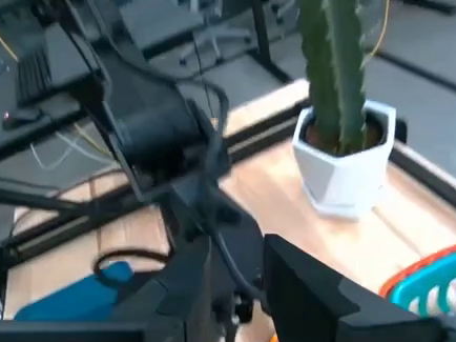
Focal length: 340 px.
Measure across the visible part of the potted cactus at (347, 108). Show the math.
Physical size ≈ 12.3 cm
Endpoints: (309, 106), (394, 111)
Size in pixels = √((394 - 309)² + (111 - 106)²) = 85 px
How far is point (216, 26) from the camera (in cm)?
333.2
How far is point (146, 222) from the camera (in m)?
0.656
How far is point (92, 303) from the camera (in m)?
0.537
